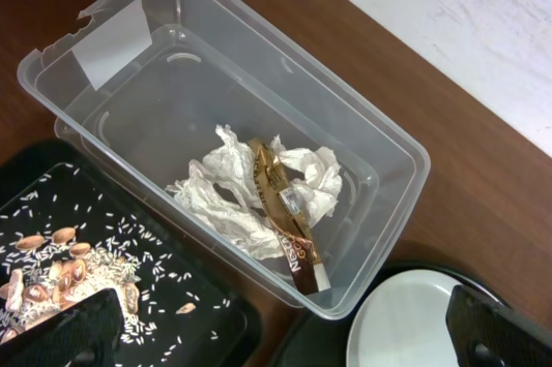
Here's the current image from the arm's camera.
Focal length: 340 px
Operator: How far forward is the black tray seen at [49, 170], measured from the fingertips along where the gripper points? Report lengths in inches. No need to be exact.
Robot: 9 inches.
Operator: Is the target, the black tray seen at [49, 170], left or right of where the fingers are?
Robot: Left.
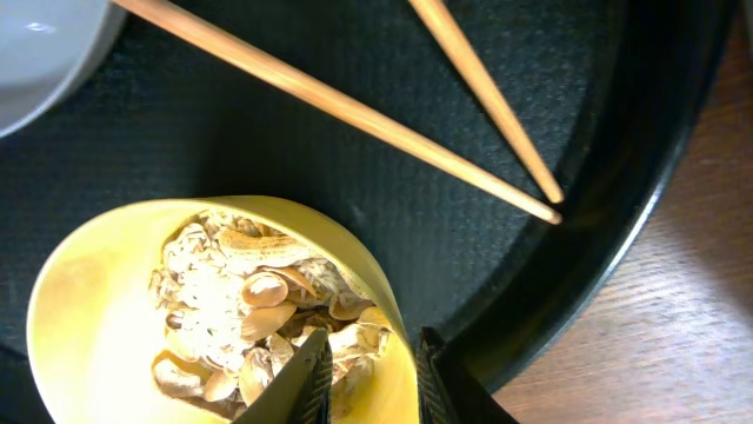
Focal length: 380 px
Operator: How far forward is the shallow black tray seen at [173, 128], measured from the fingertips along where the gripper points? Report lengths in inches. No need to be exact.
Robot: 3 inches.
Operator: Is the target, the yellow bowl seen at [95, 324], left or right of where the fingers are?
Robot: Left.
